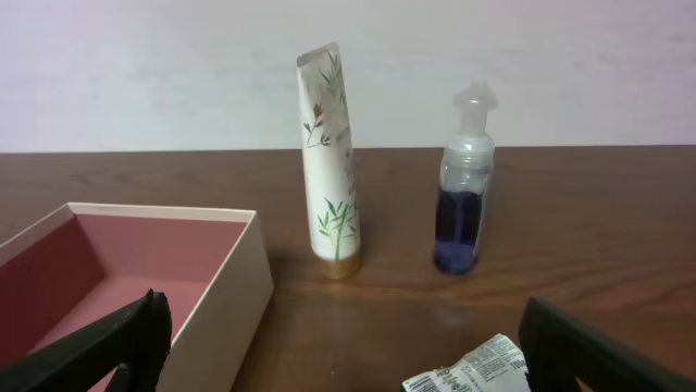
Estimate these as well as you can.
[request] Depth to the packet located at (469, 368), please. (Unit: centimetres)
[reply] roughly 22.4 cm
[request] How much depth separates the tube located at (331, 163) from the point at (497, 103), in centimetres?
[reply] roughly 27.2 cm
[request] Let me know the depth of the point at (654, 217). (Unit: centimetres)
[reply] roughly 40.1 cm
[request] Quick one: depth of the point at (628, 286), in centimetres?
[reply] roughly 31.5 cm
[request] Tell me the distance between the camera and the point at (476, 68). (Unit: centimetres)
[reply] roughly 52.7 cm
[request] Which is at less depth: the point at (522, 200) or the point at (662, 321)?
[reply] the point at (662, 321)
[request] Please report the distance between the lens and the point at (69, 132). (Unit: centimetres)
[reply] roughly 68.0 cm
